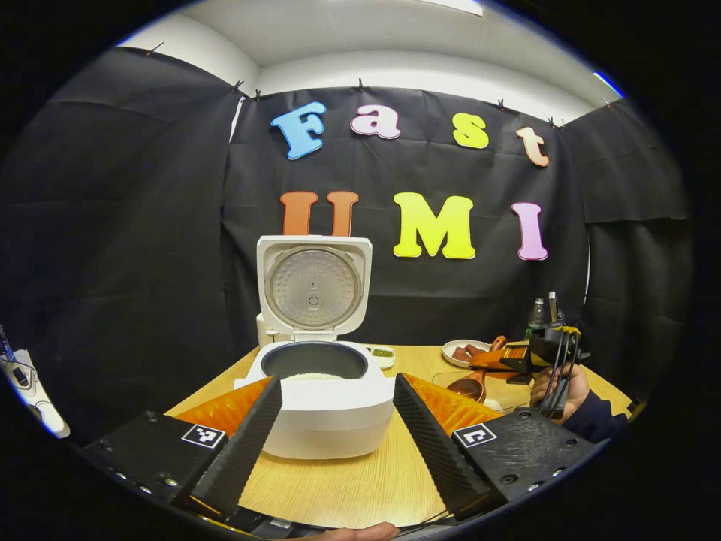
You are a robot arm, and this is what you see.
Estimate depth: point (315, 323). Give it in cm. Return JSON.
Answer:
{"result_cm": 48.6}
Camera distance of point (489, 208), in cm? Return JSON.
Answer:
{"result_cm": 88.1}
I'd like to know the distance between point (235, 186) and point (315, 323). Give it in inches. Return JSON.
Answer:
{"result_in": 30.9}
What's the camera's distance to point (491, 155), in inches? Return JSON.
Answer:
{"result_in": 34.2}
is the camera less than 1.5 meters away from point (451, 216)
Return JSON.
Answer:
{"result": true}
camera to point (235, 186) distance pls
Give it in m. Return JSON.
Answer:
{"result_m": 0.864}
